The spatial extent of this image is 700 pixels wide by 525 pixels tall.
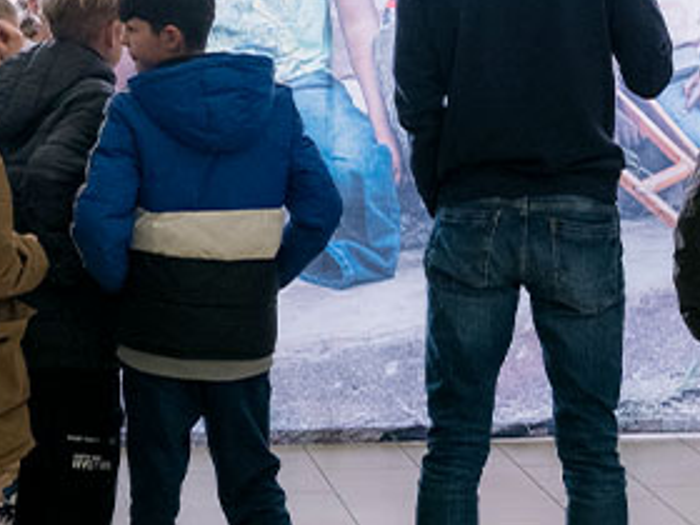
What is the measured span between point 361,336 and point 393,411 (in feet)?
0.87

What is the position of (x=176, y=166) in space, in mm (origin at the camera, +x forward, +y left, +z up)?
(4268, 322, 179)

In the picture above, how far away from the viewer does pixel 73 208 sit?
14.3ft

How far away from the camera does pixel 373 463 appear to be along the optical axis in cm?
699

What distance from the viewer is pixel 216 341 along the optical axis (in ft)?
14.0

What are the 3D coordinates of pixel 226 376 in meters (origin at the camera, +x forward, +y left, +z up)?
(4.30, 0.23, -0.21)

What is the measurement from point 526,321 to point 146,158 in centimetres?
326

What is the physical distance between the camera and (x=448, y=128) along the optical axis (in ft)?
13.8

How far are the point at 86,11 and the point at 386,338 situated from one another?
118 inches

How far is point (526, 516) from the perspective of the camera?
20.3 ft

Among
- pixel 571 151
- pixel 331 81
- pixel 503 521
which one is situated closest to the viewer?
pixel 571 151

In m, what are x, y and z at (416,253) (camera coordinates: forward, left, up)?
(7.33, -0.21, 0.03)

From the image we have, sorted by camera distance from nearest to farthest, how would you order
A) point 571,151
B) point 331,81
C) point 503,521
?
point 571,151 → point 503,521 → point 331,81

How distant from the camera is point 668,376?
742cm

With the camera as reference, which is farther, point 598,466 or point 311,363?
point 311,363

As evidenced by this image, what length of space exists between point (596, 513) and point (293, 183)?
854 mm

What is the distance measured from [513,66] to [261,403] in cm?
83

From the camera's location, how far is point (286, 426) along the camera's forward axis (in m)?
7.33

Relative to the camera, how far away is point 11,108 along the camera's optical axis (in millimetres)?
4482

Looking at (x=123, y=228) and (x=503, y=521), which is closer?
(x=123, y=228)

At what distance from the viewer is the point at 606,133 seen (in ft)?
13.9

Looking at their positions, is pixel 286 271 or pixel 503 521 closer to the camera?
pixel 286 271

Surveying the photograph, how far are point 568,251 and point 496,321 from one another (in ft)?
0.65
